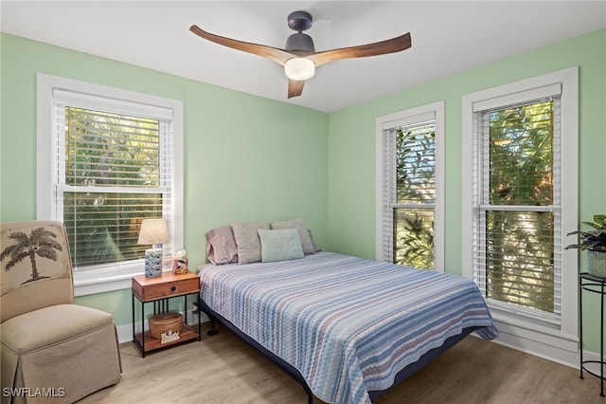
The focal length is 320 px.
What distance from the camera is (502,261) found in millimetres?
3010

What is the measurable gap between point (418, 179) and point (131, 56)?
10.3ft

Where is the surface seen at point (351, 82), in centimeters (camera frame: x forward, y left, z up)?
(342, -53, 129)

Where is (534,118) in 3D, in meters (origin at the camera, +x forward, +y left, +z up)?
(2.80, -2.04, 0.74)

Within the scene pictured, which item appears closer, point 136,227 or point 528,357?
point 528,357

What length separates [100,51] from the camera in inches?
108

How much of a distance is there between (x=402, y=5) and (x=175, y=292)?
9.36 ft

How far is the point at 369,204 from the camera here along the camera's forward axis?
4.05 meters

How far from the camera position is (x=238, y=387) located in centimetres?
222

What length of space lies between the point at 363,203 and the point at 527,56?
7.27 feet

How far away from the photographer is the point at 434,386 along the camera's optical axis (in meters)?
2.23

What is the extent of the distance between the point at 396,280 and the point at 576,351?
148 centimetres

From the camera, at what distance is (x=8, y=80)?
2447 millimetres

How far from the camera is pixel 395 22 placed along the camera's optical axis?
230cm

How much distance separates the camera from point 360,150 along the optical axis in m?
4.18

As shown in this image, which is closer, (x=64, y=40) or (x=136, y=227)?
(x=64, y=40)

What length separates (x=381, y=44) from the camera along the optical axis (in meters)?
1.99

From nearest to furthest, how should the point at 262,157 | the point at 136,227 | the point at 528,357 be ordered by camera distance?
1. the point at 528,357
2. the point at 136,227
3. the point at 262,157

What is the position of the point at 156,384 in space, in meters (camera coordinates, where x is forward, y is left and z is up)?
(2.25, 1.03, -1.29)

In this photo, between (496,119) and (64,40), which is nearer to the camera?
(64,40)

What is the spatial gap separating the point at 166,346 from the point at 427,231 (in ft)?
9.44

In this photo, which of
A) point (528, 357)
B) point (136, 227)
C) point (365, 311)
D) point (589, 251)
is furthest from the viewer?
point (136, 227)

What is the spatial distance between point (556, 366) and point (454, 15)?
277cm
